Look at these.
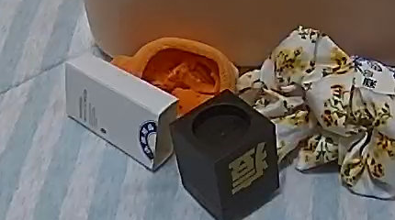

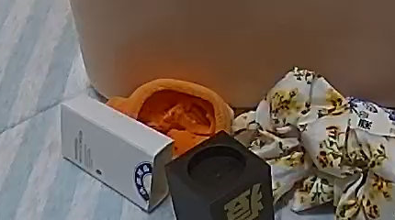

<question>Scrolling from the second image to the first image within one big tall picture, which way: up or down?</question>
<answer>Down.</answer>
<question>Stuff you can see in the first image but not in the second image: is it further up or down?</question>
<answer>Down.</answer>
